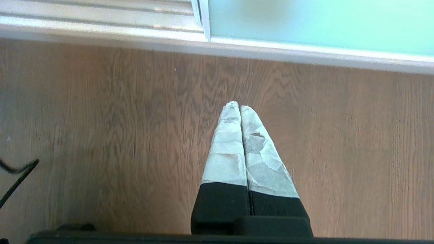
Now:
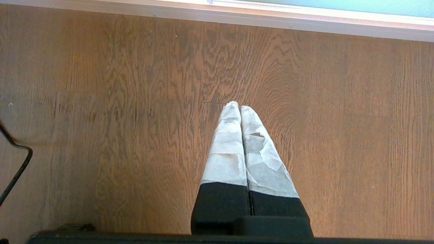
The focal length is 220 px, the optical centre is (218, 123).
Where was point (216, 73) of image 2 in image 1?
[216, 107]
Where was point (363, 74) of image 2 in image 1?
[364, 107]
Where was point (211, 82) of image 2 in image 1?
[210, 116]
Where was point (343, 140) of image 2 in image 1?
[344, 174]
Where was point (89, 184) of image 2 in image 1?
[88, 219]
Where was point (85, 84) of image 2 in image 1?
[83, 119]
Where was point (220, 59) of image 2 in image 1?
[219, 92]
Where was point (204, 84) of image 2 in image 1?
[204, 119]
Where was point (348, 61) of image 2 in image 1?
[348, 94]
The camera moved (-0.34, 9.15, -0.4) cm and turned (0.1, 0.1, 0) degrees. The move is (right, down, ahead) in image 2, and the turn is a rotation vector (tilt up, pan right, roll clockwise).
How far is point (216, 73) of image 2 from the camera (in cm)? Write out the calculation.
Same point in image 1: (216, 107)
Lens distortion: small
With the camera's turn undone = (216, 107) rotated by (-0.1, -0.1, 0) degrees = (216, 107)
Shift in y = 107 − 73 = 34 px
Pixels from centre = 107 − 123 = -16 px
Depth = (focal length × move down − pixels from centre × move ahead) ÷ shift = (220 × 9.15 − (-16) × (-0.4)) ÷ 34 = (2013 − 6.4) ÷ 34 = 2006.6 ÷ 34 = 59.0 cm
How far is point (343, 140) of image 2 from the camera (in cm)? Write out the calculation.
Same point in image 1: (344, 174)
Lens distortion: small
With the camera's turn undone = (344, 174) rotated by (-0.1, -0.1, 0) degrees = (344, 174)
Shift in y = 174 − 140 = 34 px
Pixels from centre = 174 − 123 = 51 px
Depth = (focal length × move down − pixels from centre × move ahead) ÷ shift = (220 × 9.15 − 51 × (-0.4)) ÷ 34 = (2013 − (-20.4)) ÷ 34 = 2033.4 ÷ 34 = 59.8 cm
